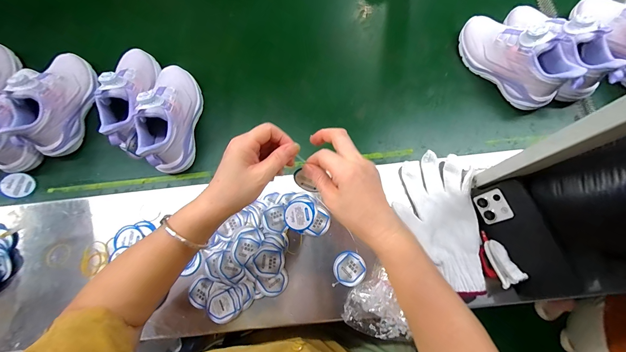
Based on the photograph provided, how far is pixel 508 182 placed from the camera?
0.404 meters

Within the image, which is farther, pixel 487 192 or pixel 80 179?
pixel 80 179

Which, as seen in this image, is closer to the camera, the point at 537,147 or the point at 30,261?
the point at 537,147

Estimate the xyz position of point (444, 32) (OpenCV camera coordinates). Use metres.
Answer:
(0.263, -0.288, 0.560)

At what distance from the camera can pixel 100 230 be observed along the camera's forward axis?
0.468 metres

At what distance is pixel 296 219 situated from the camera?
1.492ft

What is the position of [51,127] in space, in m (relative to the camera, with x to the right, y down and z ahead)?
(-0.449, -0.083, 0.478)

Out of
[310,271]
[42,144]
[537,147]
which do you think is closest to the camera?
[537,147]

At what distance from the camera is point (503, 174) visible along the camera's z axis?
1.274 feet

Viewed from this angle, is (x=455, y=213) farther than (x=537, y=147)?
Yes

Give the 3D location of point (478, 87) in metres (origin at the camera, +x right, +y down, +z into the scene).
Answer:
(0.321, -0.172, 0.541)

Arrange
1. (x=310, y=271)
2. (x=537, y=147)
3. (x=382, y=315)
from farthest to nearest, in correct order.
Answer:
1. (x=310, y=271)
2. (x=382, y=315)
3. (x=537, y=147)

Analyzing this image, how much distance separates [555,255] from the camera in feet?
1.203

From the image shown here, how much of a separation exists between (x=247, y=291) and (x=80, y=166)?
0.399 m

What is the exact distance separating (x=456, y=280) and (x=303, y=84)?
43.0 cm

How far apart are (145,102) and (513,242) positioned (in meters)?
0.596

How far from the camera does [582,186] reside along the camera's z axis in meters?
0.347

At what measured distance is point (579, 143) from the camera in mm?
272

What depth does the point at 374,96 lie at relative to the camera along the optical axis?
54.9 cm

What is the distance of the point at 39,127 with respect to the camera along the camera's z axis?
18.12 inches

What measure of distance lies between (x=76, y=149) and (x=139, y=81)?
18.1 centimetres

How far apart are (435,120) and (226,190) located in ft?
1.382

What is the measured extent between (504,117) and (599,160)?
20.7 centimetres
